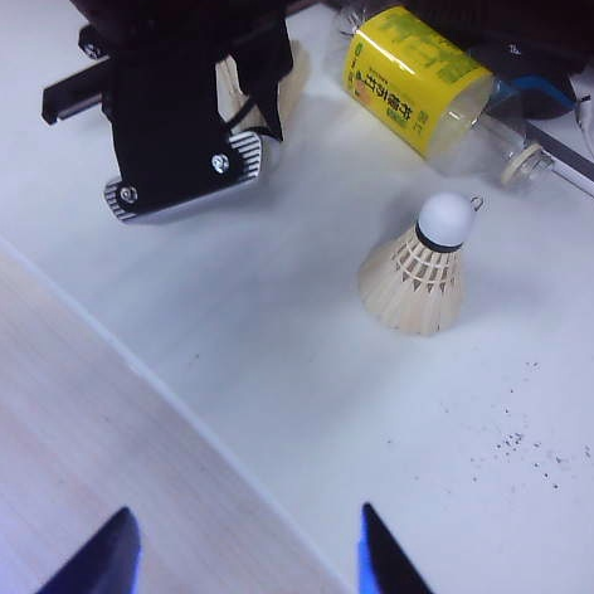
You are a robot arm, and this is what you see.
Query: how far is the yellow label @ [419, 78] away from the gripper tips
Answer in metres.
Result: 0.328
